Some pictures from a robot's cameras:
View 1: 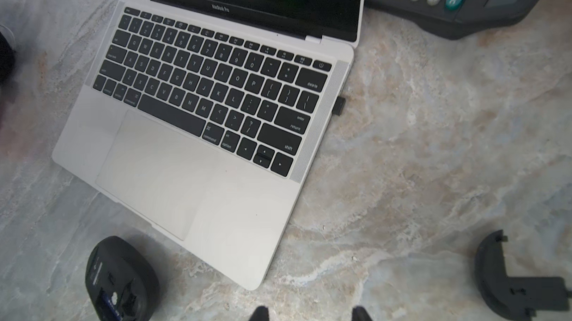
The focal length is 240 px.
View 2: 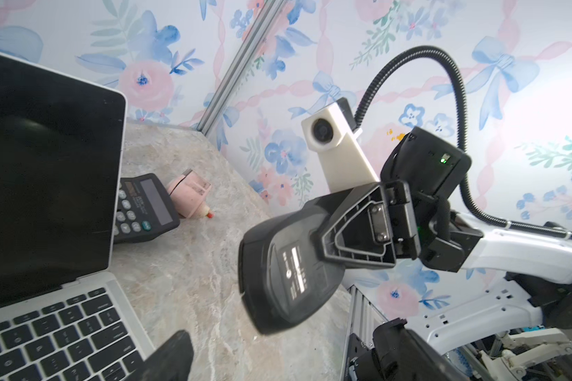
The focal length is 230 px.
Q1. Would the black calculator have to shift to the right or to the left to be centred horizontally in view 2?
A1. right

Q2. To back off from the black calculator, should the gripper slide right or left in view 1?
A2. left

